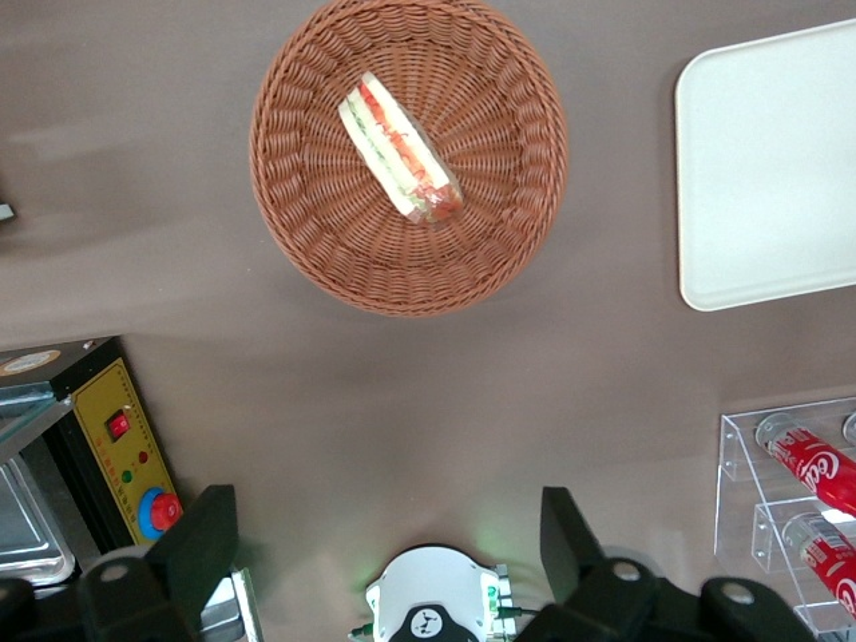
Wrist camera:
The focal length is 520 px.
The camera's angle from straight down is 21°.
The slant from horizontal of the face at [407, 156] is 42°.
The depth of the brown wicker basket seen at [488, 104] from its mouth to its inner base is 4 cm.
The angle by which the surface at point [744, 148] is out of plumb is 90°.
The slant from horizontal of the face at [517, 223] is 59°.
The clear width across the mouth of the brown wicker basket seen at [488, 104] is 27 cm.
